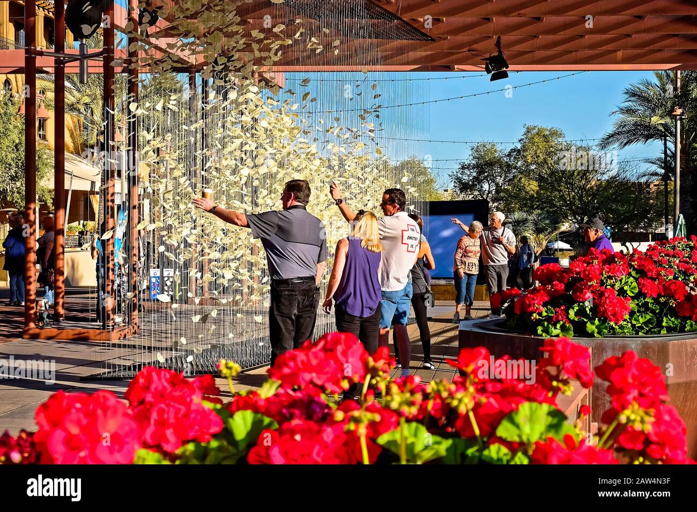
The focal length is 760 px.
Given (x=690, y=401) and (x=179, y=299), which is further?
(x=179, y=299)

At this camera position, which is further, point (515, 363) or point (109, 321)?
point (109, 321)

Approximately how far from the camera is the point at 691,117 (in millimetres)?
28438

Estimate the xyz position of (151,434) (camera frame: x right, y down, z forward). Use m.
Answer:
(-0.32, 0.29, 1.24)

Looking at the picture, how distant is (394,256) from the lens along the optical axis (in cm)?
579

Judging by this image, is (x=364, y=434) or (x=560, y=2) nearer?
(x=364, y=434)

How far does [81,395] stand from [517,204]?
3596 centimetres

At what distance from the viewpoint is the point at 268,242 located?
4.91 m

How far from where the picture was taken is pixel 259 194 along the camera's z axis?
6.73 meters

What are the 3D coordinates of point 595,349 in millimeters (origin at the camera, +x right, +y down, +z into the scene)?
(1370, 522, 4203)

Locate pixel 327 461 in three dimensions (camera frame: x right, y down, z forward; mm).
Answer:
(-31, 310, 1140)

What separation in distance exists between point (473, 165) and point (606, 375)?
40168 millimetres

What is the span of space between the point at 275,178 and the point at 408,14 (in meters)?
3.74

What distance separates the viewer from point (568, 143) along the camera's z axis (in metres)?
37.0

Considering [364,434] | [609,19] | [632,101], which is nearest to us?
[364,434]

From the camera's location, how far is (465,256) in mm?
10219

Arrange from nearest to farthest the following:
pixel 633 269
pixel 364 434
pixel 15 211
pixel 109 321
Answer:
pixel 364 434 < pixel 633 269 < pixel 109 321 < pixel 15 211

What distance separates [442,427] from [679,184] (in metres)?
27.5

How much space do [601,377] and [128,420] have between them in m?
0.84

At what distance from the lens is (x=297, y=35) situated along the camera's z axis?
6.64 meters

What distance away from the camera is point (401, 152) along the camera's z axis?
942 cm

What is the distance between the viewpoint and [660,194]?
32.3 m

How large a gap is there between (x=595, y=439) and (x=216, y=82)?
5278 millimetres
